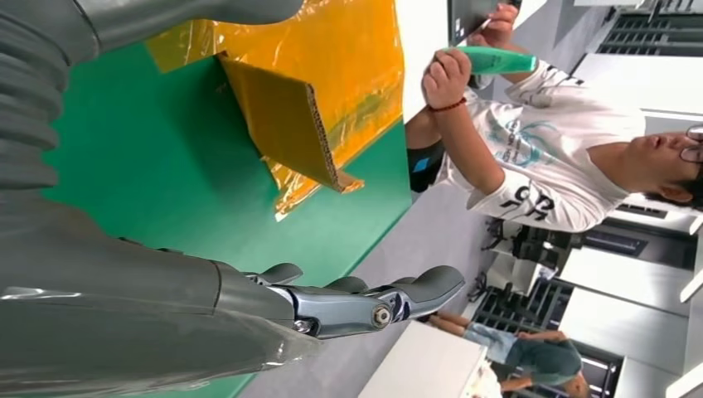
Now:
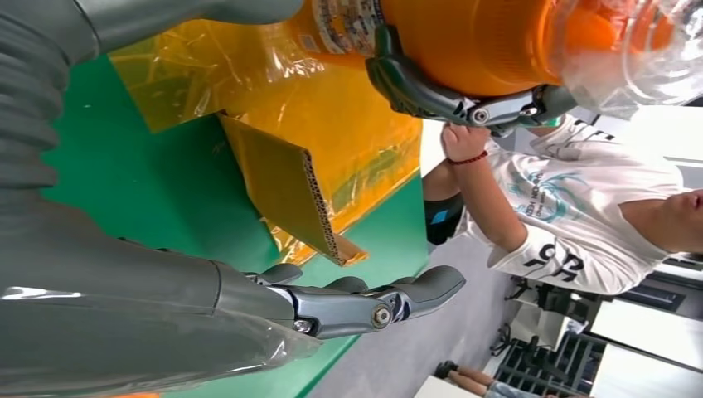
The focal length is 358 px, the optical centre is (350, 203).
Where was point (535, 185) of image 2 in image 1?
[511, 132]
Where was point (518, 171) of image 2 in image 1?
[496, 119]
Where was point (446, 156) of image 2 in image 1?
[427, 103]
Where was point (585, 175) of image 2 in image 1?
[556, 121]
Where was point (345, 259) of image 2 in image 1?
[343, 187]
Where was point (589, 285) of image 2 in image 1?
[558, 223]
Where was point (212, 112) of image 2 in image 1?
[214, 53]
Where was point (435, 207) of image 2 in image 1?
[417, 155]
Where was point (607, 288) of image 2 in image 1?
[573, 226]
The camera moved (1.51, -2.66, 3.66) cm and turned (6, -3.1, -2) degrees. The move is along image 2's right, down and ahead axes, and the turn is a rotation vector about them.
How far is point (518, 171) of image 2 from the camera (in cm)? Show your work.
Match in image 1: (496, 119)
Lens distortion: small
Without the rotation = (496, 119) rotated by (-6, 3.1, 2) degrees = (518, 162)
Disparity in y = 162 - 171 = -9 px, too small to triangulate
Estimated depth ≈ 94.4 cm
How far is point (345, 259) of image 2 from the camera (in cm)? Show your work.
Match in image 1: (343, 187)
Lens distortion: small
Without the rotation = (343, 187) rotated by (-6, 3.1, 2) degrees = (362, 225)
Disparity in y = 225 - 259 = -34 px
Pixels from centre = 225 - 203 = 22 px
Depth = (focal length × move down - pixels from centre × move ahead) / disparity = (358 × (-2.66) - 22 × 3.66) / (-34) = (-952.28 - 80.52) / (-34) = -1032.8 / (-34) = 30.4 cm
